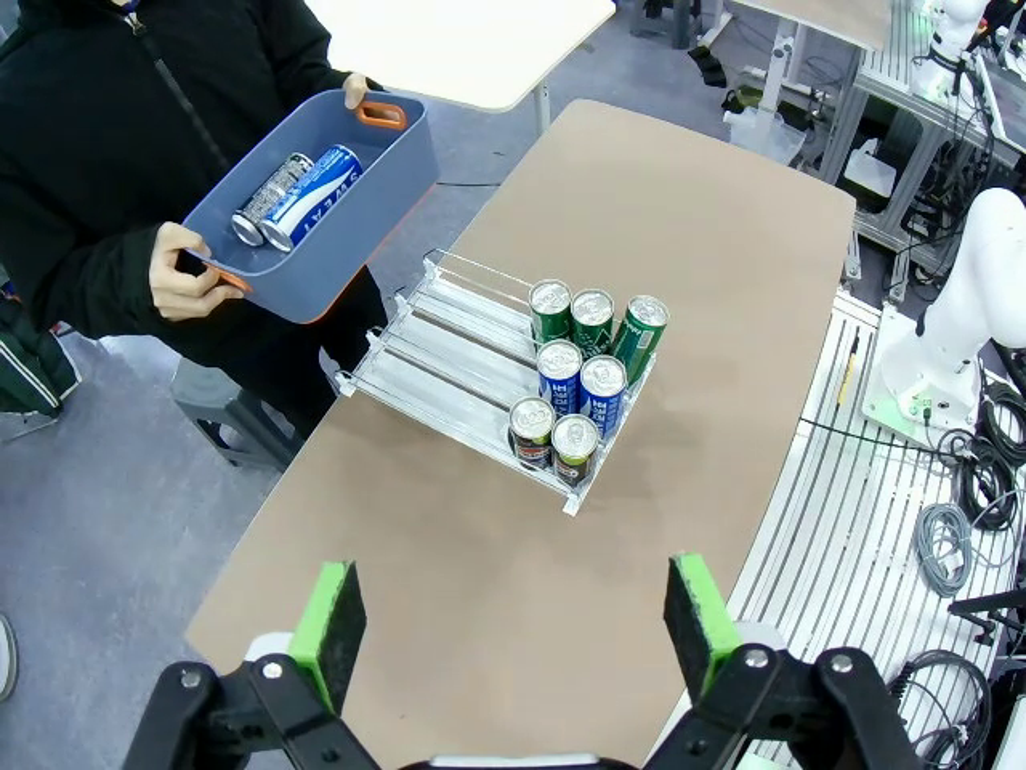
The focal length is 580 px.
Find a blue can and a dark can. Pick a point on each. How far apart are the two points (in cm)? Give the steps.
Blue can: at (337, 169), depth ≈ 61.8 cm
Dark can: at (574, 433), depth ≈ 62.2 cm
Offset in the image plane ≈ 40.8 cm
Depth offset = 62.2 − 61.8 = 0.4 cm
Distance = √(offset in the image plane² + depth offset²) = √(40.8² + 0.4²) = 40.8 cm
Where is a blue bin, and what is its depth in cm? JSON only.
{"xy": [297, 284], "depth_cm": 54.7}
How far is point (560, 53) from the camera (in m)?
1.168
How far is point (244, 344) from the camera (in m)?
0.861
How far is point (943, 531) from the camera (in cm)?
75.4
